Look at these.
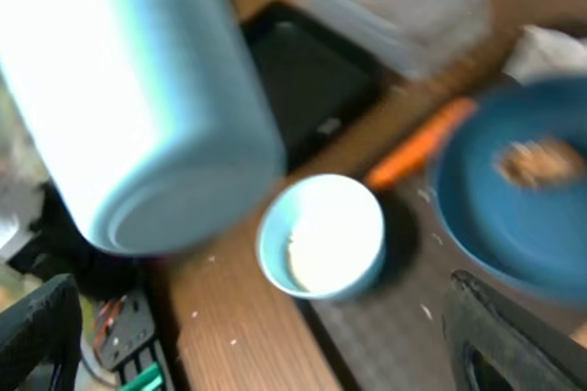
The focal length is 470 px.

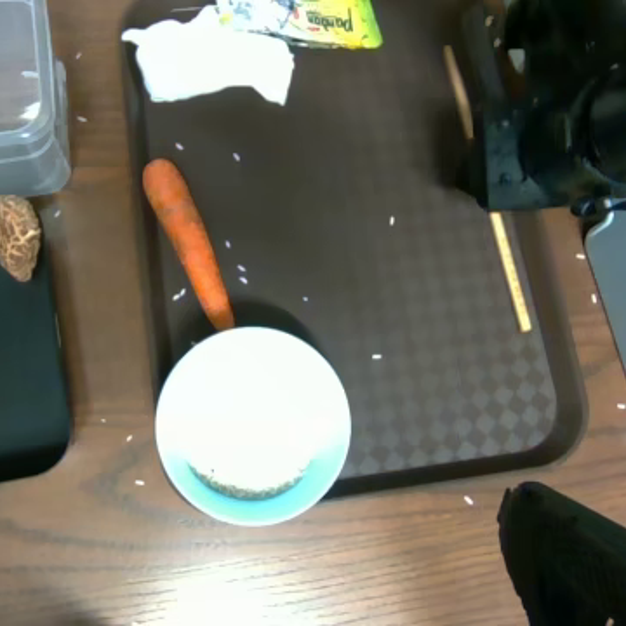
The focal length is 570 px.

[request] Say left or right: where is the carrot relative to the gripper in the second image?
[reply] left
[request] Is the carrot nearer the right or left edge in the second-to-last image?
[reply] right
